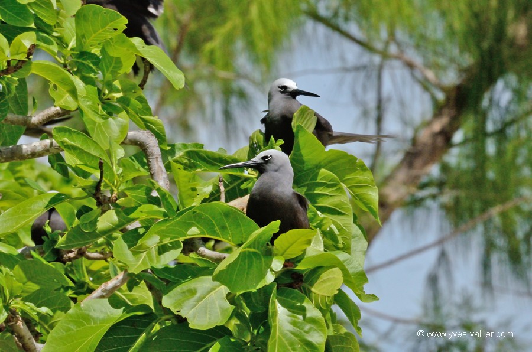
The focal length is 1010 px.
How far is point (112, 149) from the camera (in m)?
1.370
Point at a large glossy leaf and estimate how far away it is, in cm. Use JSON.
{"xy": [207, 224], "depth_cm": 127.3}
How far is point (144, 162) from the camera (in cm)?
149.8
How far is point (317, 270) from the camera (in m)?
1.294
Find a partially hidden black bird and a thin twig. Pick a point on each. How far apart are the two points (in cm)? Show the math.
Partially hidden black bird: pixel (286, 112), depth ≈ 153.0 cm
Thin twig: pixel (109, 287), depth ≈ 140.1 cm
Gap in the image plane ≈ 35.4 cm
Depth gap = 153.0 - 140.1 = 12.9 cm
Distance = √(gap in the image plane² + depth gap²) = √(35.4² + 12.9²) = 37.7 cm
